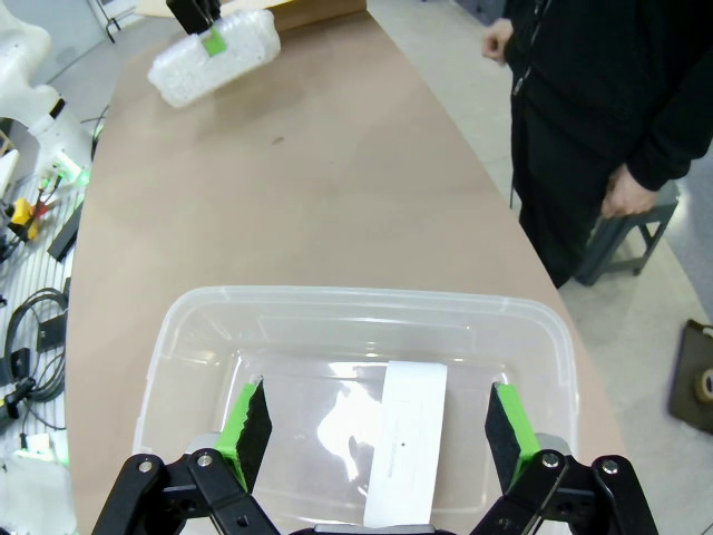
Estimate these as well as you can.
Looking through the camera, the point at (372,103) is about 57 centimetres away.
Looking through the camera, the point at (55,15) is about 262 centimetres away.
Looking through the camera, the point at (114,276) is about 48 centimetres away.
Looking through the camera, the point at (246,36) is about 43 centimetres away.
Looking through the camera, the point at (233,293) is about 33 centimetres away.
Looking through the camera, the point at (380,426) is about 28 centimetres away.
